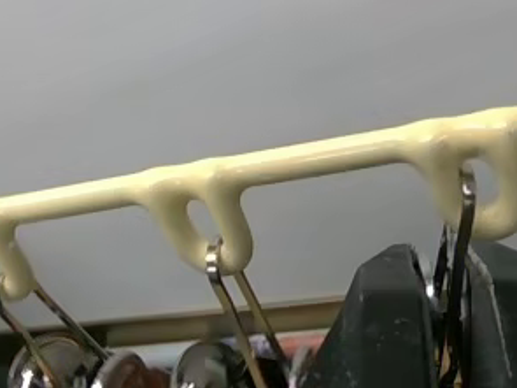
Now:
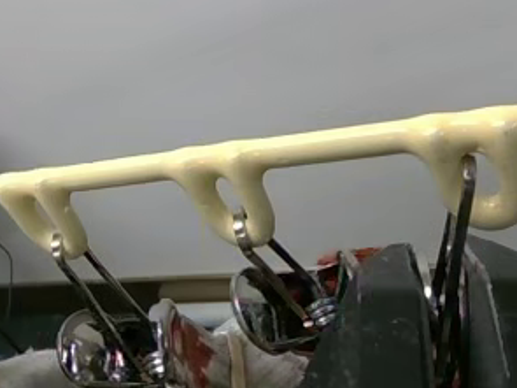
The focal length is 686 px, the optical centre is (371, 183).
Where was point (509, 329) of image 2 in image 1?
on the gripper
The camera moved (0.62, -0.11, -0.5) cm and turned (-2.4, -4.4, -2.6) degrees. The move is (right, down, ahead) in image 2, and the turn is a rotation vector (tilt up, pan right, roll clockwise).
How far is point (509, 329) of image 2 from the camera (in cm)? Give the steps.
In image 1: it moves with the camera, so can't triangulate
Depth ≈ 7.4 cm
